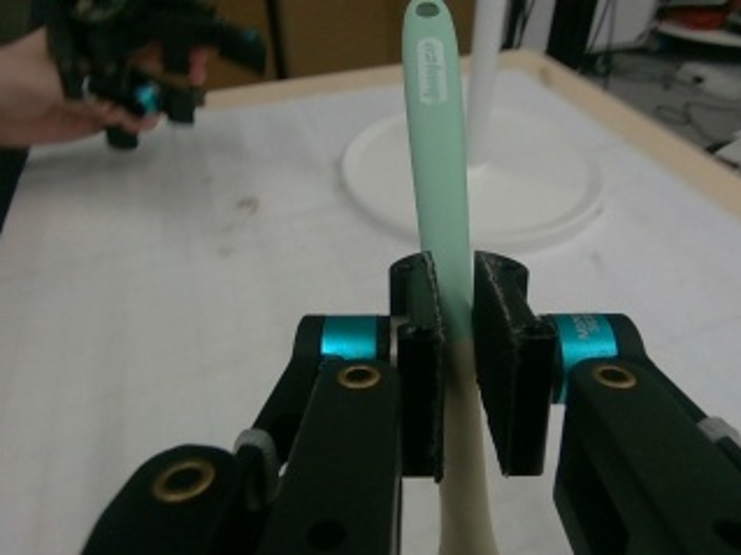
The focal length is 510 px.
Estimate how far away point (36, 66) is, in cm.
32.7
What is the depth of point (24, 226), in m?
0.360
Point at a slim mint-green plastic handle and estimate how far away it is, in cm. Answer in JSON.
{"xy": [430, 61], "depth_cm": 12.3}
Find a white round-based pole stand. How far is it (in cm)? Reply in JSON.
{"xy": [533, 184], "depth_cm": 38.4}
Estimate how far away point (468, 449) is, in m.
0.087
